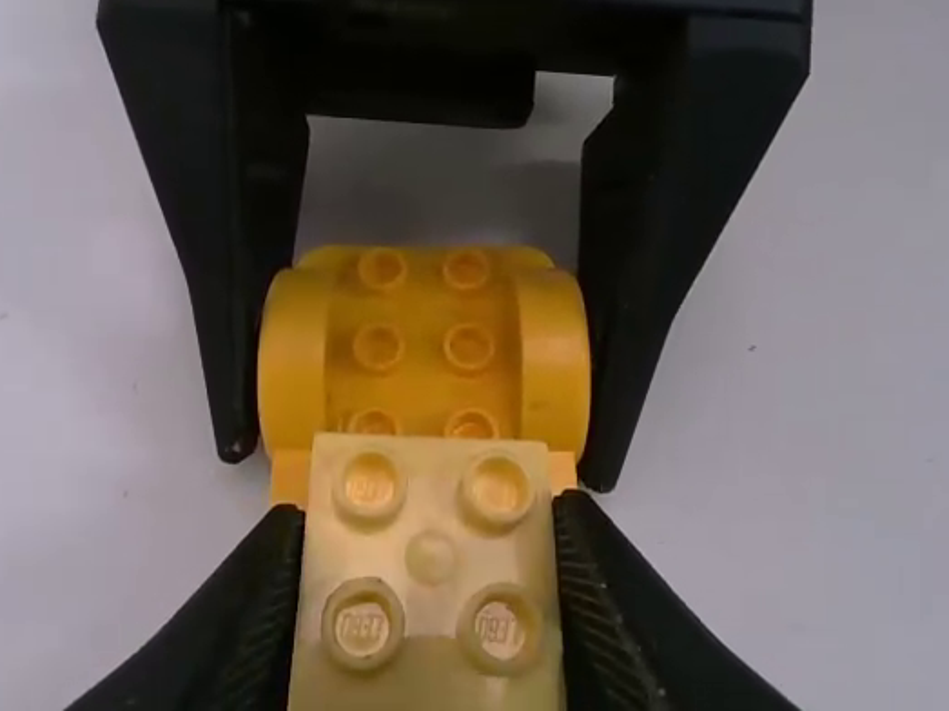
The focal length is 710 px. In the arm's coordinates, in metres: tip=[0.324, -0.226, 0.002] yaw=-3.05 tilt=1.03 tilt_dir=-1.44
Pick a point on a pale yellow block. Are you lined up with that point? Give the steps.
Pale yellow block: at (429, 612)
Going straight down, the gripper lands at: (429, 539)
Offset right in the image ≈ 0.000 m
Offset up in the image ≈ -0.009 m
Image right, in the arm's axes = (cos(yaw), sin(yaw)) = (cos(-3.05), sin(-3.05)) = (-0.996, -0.091)
Image up, in the arm's axes = (-sin(yaw), cos(yaw)) = (0.091, -0.996)
Move = offset right · image right + offset up · image up = 0.000 · (-0.996, -0.091) + (-0.009) · (0.091, -0.996) = (-0.001, 0.009) m
Goal = tip + move = (0.324, -0.226) + (-0.001, 0.009) = (0.323, -0.217) m
Length of the move = √((-0.001)² + 0.009²) = 0.009 m
Lined up (within 0.02 m)? 0.009 < 0.02, so yes
